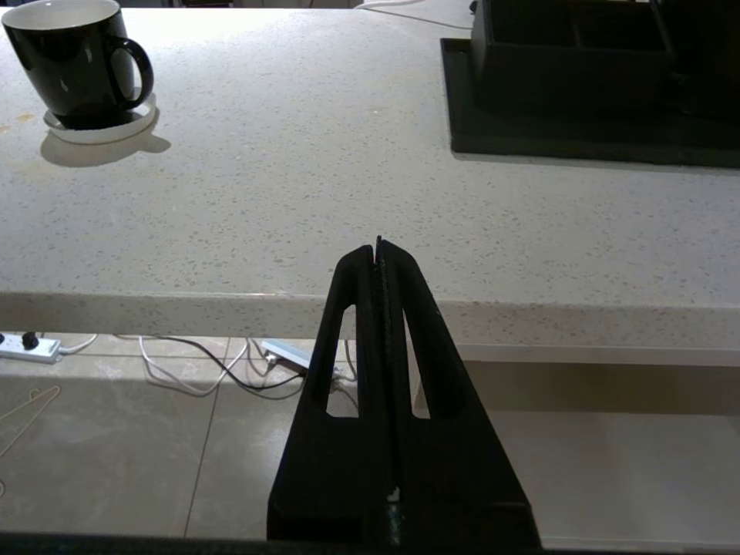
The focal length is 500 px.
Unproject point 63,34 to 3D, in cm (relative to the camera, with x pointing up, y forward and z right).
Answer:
(18.4, 35.5, -23.2)

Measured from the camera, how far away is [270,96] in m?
0.484

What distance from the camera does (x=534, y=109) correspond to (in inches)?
17.60

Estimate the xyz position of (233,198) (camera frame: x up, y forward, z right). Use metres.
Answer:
(0.057, 0.353, -0.100)

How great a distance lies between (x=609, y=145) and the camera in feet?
1.308

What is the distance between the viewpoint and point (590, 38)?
474 mm

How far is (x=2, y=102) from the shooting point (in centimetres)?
47.3

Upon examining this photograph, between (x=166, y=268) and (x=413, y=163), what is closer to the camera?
(x=166, y=268)

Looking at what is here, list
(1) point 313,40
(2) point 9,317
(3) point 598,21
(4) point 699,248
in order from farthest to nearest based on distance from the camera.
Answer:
(1) point 313,40 > (3) point 598,21 > (4) point 699,248 > (2) point 9,317

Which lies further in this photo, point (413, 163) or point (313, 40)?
point (313, 40)

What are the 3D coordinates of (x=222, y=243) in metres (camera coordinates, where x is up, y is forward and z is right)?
(0.022, 0.316, -0.096)

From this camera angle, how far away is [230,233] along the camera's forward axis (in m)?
0.323

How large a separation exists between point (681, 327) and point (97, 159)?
0.437 metres

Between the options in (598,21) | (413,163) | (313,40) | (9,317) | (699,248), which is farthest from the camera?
(313,40)

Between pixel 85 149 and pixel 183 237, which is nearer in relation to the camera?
pixel 183 237

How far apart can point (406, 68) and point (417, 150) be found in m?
0.180

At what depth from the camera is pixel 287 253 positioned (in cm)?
30.9

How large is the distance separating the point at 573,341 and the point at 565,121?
218 mm

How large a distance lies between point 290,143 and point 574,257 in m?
0.241

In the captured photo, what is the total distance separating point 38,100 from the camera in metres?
0.477

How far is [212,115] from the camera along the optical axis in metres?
0.452

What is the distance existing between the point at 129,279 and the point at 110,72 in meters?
0.210

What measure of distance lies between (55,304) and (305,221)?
162 mm
